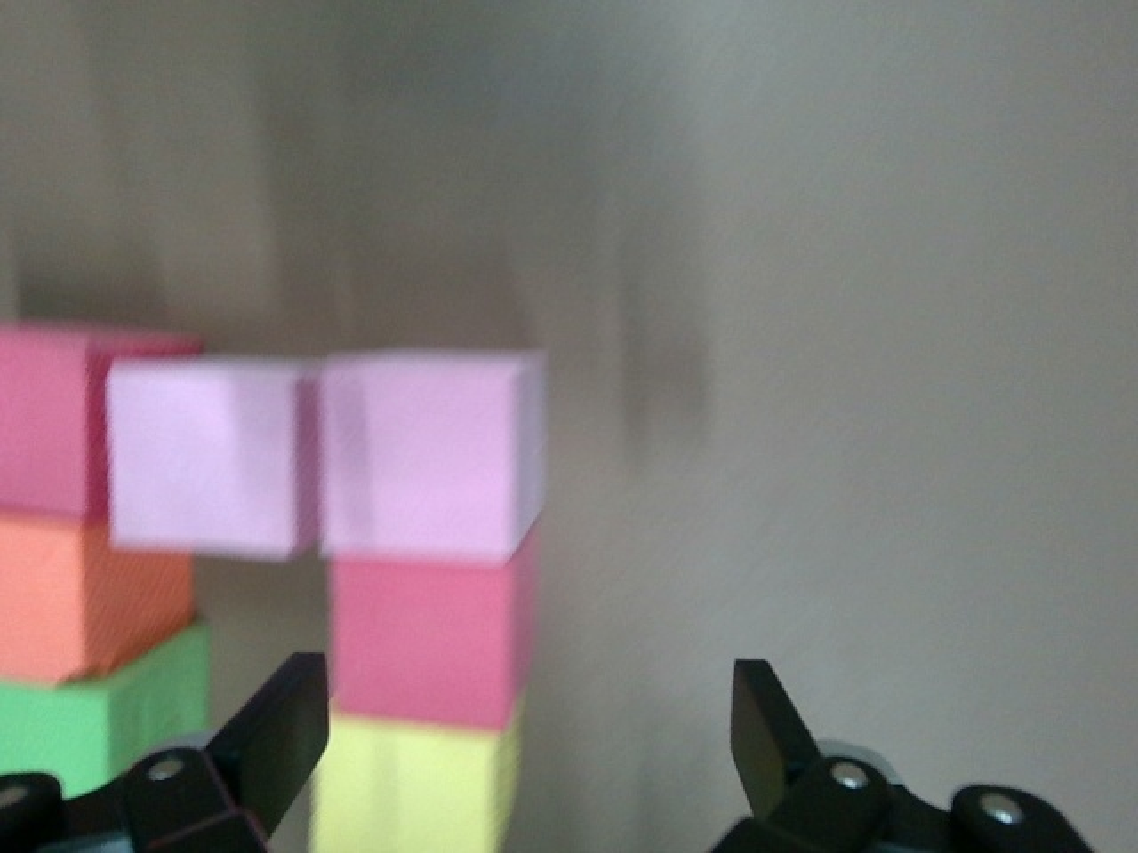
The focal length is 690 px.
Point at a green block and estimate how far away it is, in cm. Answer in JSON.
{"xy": [80, 733], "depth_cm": 23.6}
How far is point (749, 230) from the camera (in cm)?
25.3
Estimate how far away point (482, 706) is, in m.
0.22
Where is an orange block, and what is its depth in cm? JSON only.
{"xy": [84, 605], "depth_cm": 23.0}
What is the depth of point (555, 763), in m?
0.29
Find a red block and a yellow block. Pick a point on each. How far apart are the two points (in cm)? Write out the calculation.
Red block: at (432, 635), depth ≈ 22.0 cm
Yellow block: at (400, 786), depth ≈ 22.7 cm
Offset in the image plane ≈ 5.4 cm
Depth offset = 22.7 - 22.0 = 0.7 cm
Total distance = √(offset in the image plane² + depth offset²) = √(5.4² + 0.7²) = 5.4 cm
